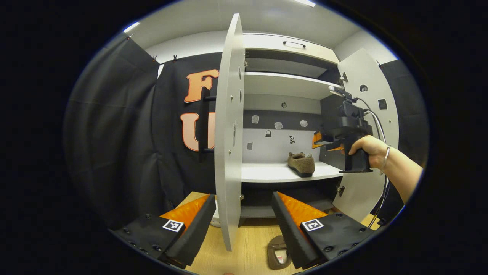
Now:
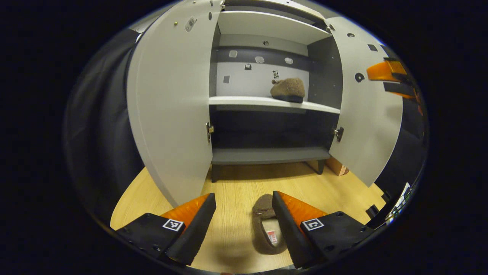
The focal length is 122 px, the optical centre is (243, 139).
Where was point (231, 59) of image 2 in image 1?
[254, 125]
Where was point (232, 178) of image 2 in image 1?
[252, 226]
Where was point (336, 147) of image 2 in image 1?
[338, 199]
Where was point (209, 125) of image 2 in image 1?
[241, 193]
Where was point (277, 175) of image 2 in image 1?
hidden
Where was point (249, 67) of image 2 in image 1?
[269, 134]
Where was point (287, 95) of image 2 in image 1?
[300, 172]
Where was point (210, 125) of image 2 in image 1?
[241, 193]
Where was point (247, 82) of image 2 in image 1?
[267, 149]
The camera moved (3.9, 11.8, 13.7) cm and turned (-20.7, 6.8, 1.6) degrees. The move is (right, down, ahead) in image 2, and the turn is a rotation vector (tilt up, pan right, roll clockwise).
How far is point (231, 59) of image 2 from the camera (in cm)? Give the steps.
Same point in image 1: (254, 125)
Lens distortion: too large to triangulate
Depth ~ 48.3 cm
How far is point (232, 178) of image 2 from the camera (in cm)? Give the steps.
Same point in image 1: (252, 226)
Lens distortion: too large to triangulate
Depth ~ 46.2 cm
